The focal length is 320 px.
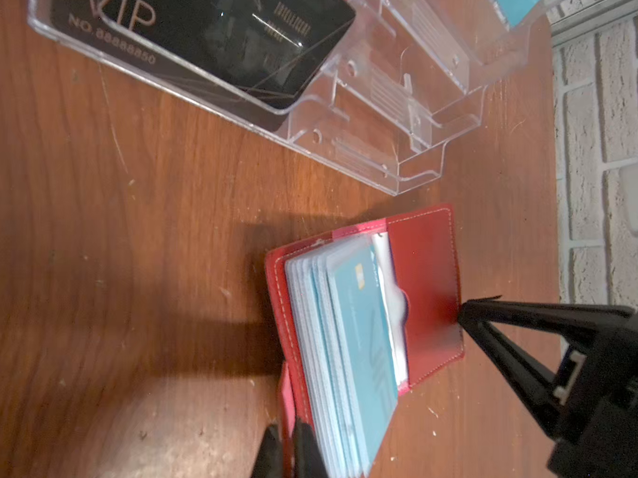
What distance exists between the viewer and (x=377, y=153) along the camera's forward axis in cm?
21.3

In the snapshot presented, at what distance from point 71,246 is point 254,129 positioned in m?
0.087

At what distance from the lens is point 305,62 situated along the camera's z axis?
13.0 cm

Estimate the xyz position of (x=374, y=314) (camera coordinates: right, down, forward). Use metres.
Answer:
(0.026, 0.036, 0.158)

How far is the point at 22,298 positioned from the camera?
82mm

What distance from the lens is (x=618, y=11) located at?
0.600m

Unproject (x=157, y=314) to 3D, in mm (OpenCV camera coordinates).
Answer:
(-59, 26, 108)

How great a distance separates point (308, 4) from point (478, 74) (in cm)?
12.7

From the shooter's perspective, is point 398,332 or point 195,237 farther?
point 398,332

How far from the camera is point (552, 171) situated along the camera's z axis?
0.585 metres

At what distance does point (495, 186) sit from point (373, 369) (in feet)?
1.012

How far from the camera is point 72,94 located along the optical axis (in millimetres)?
96

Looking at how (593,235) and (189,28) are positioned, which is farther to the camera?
(593,235)

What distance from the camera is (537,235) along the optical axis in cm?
50.0

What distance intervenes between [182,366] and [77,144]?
7.9cm

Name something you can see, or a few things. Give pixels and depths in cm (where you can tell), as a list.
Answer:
- teal credit card (359,325): 14.2 cm
- clear acrylic stand (383,130)
- card holder (429,282): 21.2 cm

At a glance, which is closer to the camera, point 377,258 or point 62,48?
point 62,48

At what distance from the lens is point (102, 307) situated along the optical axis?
96 millimetres
